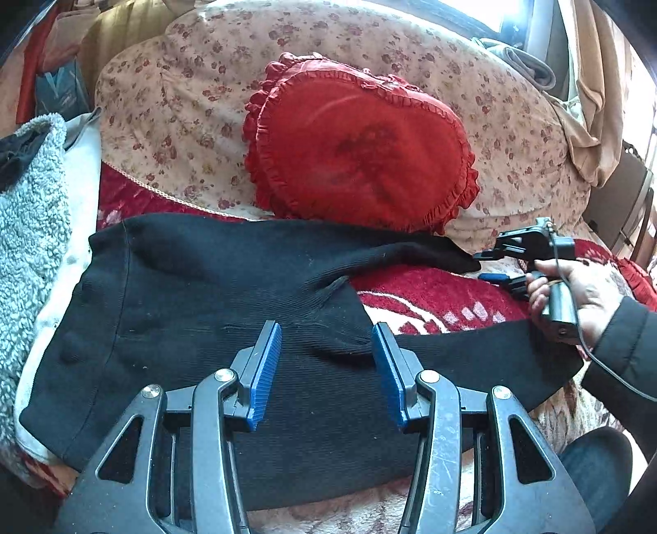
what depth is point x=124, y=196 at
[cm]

The camera is 29 centimeters from point x=124, y=196.

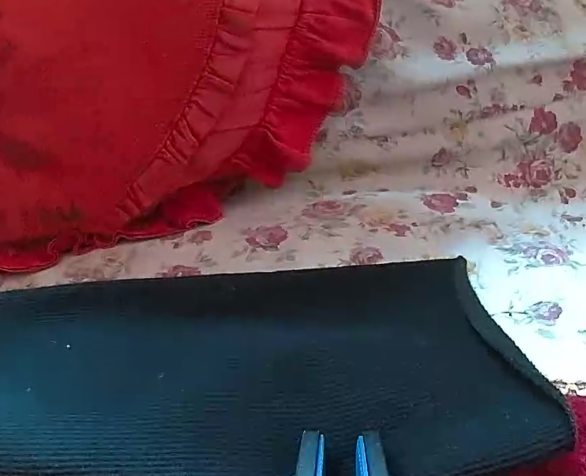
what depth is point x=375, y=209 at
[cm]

The camera is 28 centimeters from point x=375, y=209.

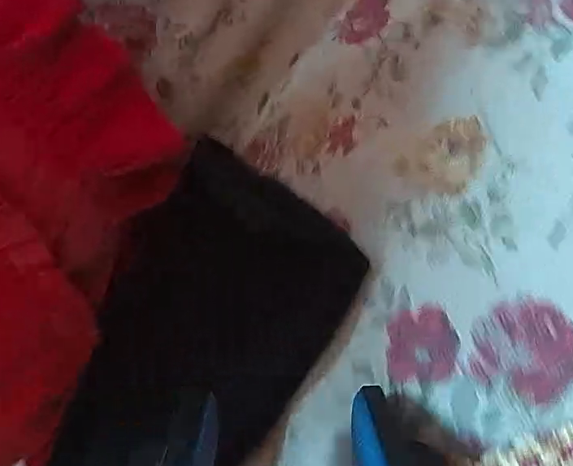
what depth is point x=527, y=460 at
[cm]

The camera is 9 centimeters from point x=527, y=460.

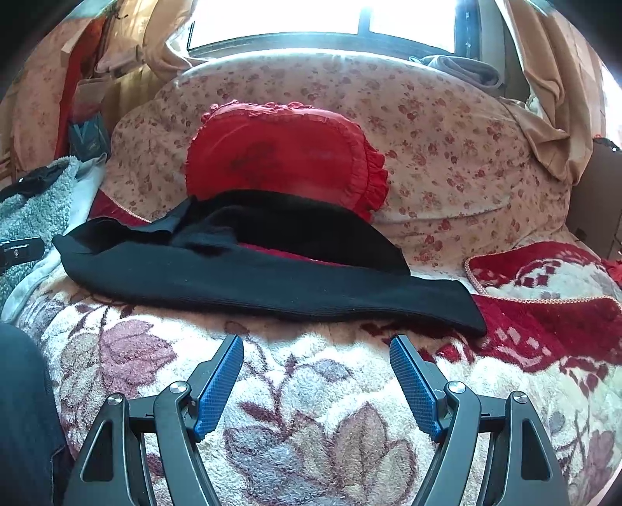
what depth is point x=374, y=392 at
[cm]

The camera is 16 centimeters from point x=374, y=392.

